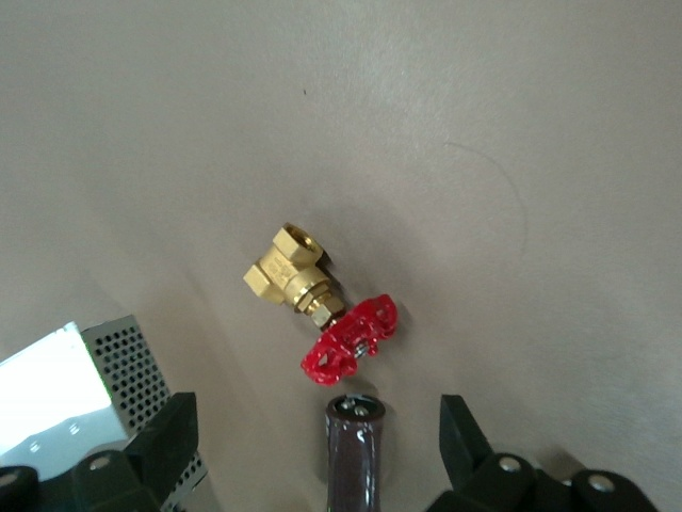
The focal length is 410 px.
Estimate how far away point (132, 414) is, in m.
0.225
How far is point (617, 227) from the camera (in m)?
0.179
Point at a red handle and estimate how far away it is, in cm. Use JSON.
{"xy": [339, 347], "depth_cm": 16.9}
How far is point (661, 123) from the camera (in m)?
0.170
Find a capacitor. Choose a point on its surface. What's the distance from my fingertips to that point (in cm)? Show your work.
Where the fingertips would meet: pixel (318, 416), depth ≈ 16.4 cm
Capacitor: pixel (354, 453), depth ≈ 20.0 cm
Ahead = object depth - fingertip depth = 20.0 - 16.4 = 3.6 cm
Right of the fingertips ≈ 1.5 cm
Down from the fingertips ≈ 3.2 cm
Straight-line distance = √(ahead² + right² + down²) = √(3.6² + 1.5² + 3.2²) = 5.0 cm
